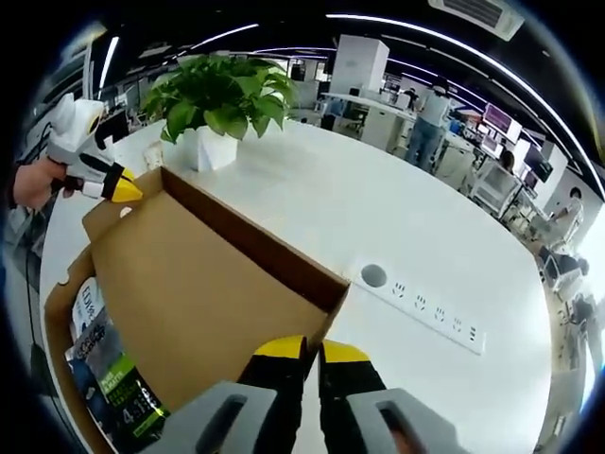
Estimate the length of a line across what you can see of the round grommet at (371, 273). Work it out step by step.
Physical size ≈ 4.1 cm
Edges: (364, 266), (383, 285)
Size in pixels = √((383 - 364)² + (285 - 266)²) = 27 px
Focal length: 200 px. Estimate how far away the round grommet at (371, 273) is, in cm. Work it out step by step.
Distance = focal length · physical size / size in pixels = 200 · 4.1 / 27 = 30.4 cm
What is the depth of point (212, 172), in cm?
42.7
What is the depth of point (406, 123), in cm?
244.0
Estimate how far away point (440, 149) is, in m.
2.04
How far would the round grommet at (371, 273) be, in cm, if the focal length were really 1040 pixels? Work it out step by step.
Distance = focal length · physical size / size in pixels = 1040 · 4.1 / 27 = 157.9 cm
